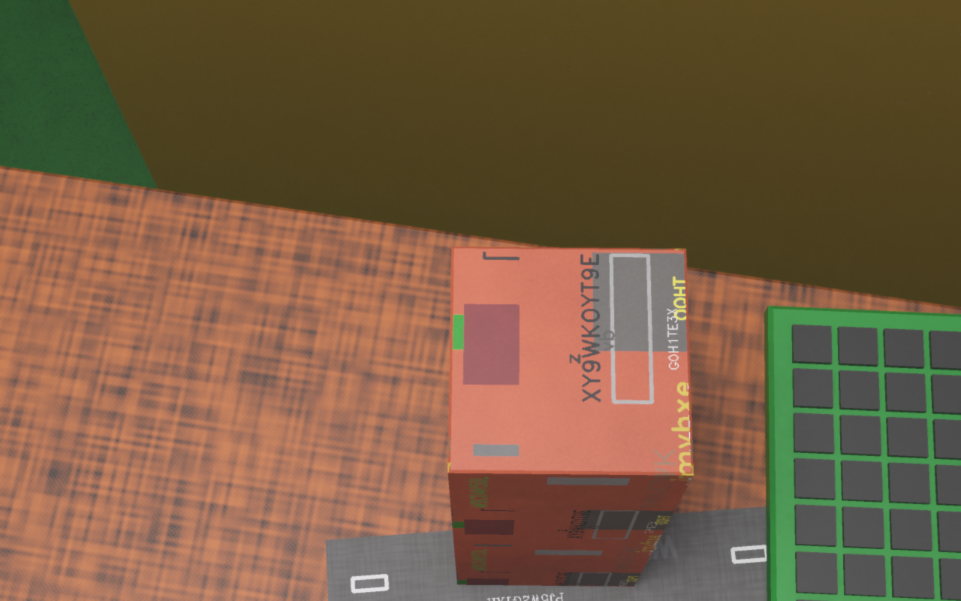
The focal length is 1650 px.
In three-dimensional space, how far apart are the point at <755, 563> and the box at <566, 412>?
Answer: 218 mm
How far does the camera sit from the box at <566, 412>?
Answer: 485 mm
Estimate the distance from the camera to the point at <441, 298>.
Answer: 709 mm
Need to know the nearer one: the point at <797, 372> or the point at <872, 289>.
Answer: The point at <797, 372>
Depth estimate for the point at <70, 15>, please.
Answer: 1455 mm
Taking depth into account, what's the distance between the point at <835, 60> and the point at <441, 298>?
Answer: 340 mm
